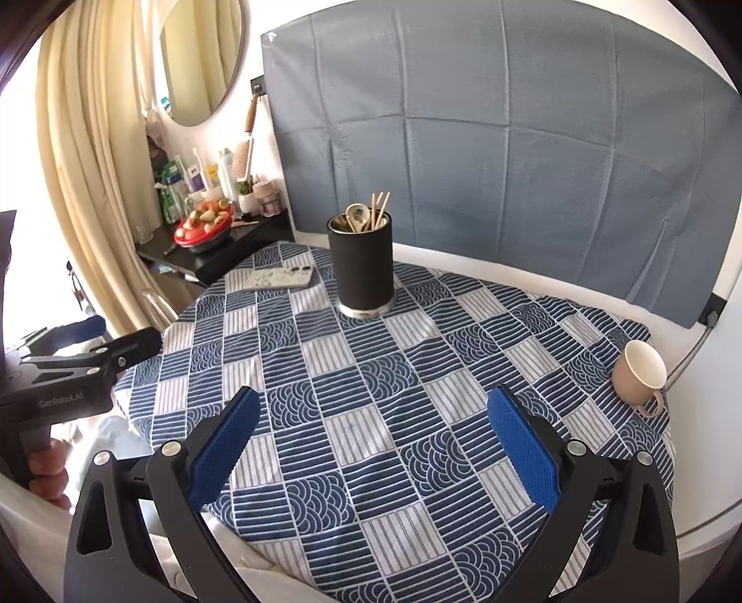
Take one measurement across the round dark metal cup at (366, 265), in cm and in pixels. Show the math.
True size: about 9.6 cm
Edge pixels: (334, 267), (392, 264)
Apparent size = sqrt((392 - 334)^2 + (267 - 264)^2) = 58 px
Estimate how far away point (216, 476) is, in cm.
7.0
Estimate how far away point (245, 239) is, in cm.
68.5
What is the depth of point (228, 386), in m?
0.404
